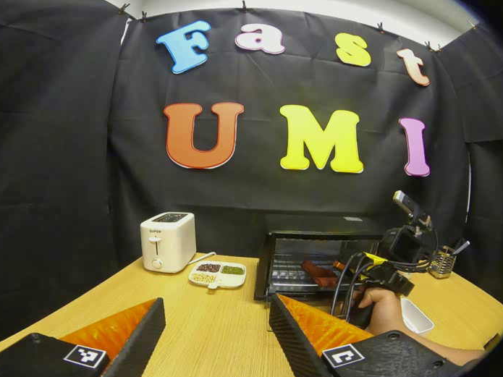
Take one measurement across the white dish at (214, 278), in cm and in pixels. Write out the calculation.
Real size ≈ 15.3 cm
Edge pixels: (188, 274), (245, 274)
Size in the image = 245 - 188 = 57 px
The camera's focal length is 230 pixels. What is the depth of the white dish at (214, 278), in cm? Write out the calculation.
Depth = focal length · real size / size in the image = 230 · 15.3 / 57 = 61.7 cm
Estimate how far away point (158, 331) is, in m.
0.119
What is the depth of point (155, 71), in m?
0.847
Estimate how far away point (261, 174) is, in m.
0.845
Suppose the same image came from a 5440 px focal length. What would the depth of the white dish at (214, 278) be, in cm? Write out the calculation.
Depth = focal length · real size / size in the image = 5440 · 15.3 / 57 = 1460.2 cm
